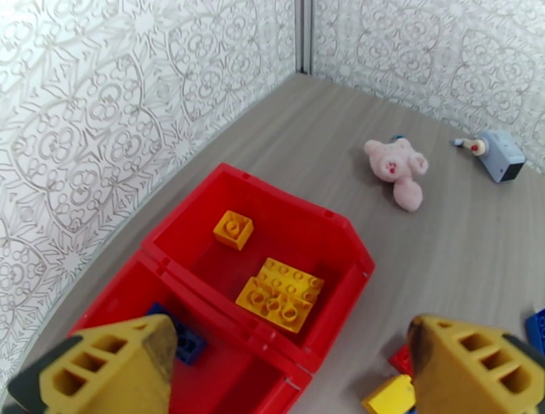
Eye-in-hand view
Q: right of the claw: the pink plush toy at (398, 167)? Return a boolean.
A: true
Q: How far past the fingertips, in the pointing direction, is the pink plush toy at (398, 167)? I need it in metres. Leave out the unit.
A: 0.252
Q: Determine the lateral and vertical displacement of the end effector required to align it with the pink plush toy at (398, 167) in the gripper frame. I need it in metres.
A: right: 0.138; down: 0.034
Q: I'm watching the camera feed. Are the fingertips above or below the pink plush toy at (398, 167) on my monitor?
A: below
